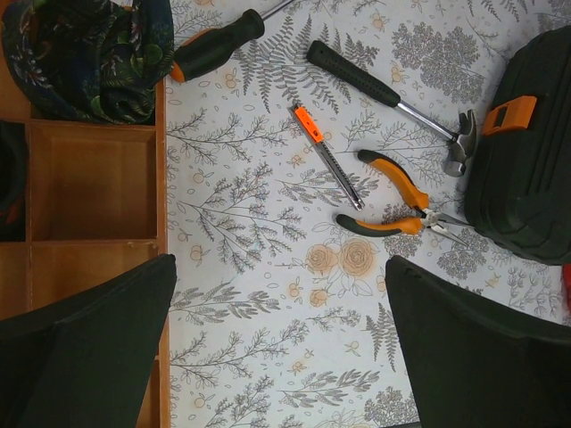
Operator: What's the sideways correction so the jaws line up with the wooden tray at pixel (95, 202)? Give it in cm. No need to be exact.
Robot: Left by 15 centimetres.
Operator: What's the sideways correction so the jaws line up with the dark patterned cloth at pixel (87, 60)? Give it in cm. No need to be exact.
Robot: Left by 12 centimetres.
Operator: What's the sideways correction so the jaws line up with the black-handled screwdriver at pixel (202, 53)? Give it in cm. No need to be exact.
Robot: Left by 7 centimetres.
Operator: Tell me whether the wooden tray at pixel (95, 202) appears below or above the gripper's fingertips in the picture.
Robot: Above.
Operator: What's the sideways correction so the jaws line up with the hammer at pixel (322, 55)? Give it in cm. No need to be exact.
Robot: Right by 4 centimetres.
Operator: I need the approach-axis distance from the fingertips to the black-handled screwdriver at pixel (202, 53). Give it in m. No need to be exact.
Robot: About 0.21 metres.
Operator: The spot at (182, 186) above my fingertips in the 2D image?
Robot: Yes.
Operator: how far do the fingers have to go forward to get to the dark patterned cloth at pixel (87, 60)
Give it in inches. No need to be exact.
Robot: About 5 inches.
